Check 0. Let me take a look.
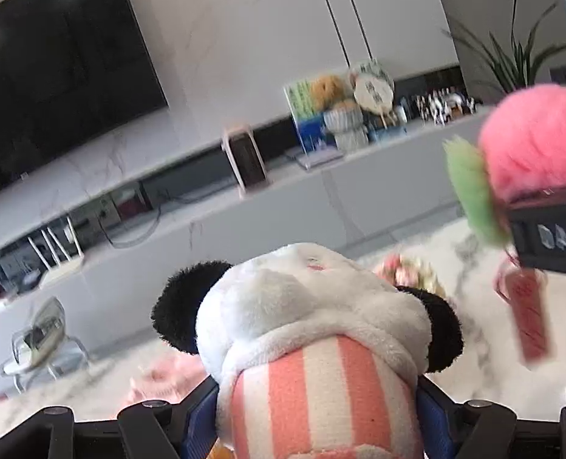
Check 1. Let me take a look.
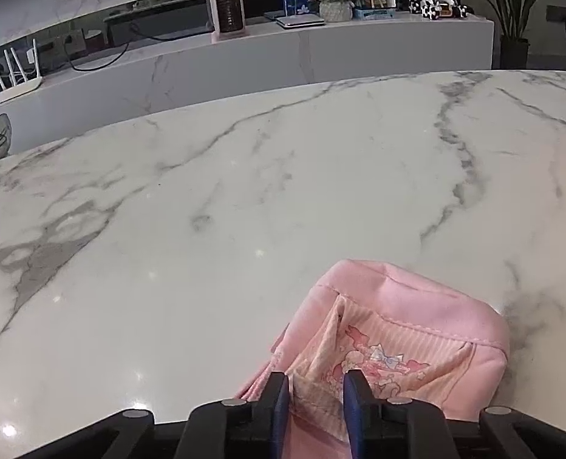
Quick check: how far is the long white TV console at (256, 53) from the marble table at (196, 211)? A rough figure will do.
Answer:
1.3 m
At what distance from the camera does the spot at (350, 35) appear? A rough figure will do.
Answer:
1.5 m
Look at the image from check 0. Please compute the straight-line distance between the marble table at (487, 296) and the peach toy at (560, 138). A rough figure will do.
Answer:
0.3 m
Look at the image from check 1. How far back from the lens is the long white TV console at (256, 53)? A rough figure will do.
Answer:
1.5 m
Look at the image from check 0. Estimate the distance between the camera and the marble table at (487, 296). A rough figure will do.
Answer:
0.4 m
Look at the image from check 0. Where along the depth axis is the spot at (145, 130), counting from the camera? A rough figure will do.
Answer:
1.7 m
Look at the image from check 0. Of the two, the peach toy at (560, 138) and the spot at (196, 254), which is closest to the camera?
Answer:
the peach toy at (560, 138)
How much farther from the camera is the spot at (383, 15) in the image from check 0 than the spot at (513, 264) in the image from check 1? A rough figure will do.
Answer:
1.4 m
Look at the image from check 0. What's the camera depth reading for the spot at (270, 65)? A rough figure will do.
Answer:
1.7 m
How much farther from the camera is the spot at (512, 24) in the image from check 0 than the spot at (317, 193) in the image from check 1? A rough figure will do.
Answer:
1.5 m
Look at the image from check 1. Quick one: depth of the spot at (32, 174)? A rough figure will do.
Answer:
0.5 m
